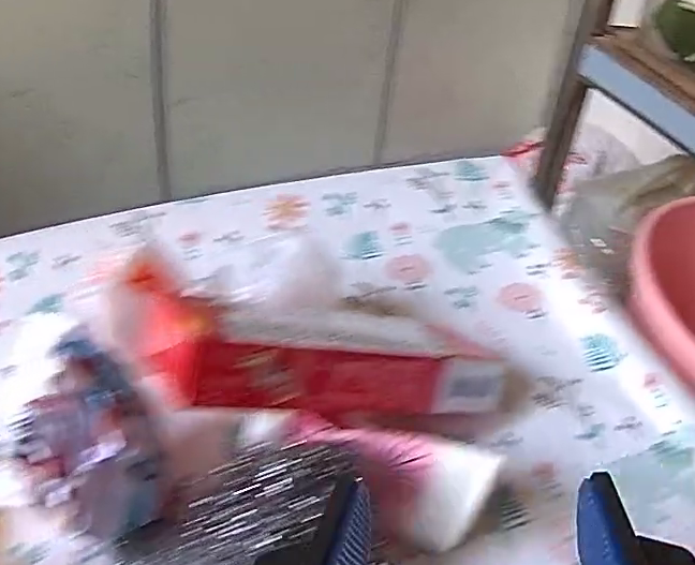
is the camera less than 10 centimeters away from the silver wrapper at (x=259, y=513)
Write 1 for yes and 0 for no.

0

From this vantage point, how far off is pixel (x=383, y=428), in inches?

Maybe 9.3 inches.

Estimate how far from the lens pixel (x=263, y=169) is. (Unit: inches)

Roughly 44.9 inches from the viewpoint.

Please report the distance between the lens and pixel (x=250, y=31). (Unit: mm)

Its depth is about 960 millimeters.

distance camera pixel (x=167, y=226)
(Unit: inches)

Depth: 13.8 inches.

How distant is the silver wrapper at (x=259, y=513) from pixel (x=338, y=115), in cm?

Just about 100.6 centimeters.

